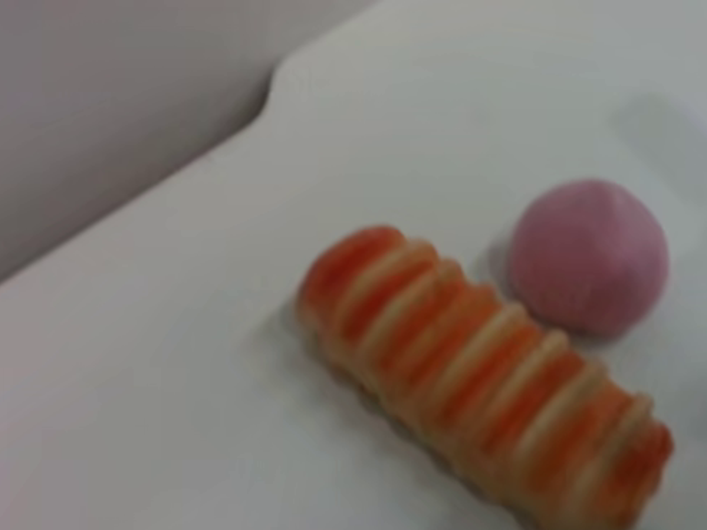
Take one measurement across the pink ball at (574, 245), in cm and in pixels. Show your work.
Real size ≈ 6.3 cm
Opposite edges: (532, 203), (644, 316)
Size in the image = sqrt((644 - 532)^2 + (316 - 203)^2) = 159 px
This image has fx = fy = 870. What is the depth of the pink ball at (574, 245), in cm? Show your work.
Depth = focal length * real size / size in the image = 870 * 6.3 / 159 = 34.5 cm
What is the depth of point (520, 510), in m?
0.300
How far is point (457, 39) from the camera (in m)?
0.477
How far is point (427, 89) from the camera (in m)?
0.445
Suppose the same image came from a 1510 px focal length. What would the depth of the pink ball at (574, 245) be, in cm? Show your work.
Depth = focal length * real size / size in the image = 1510 * 6.3 / 159 = 59.8 cm
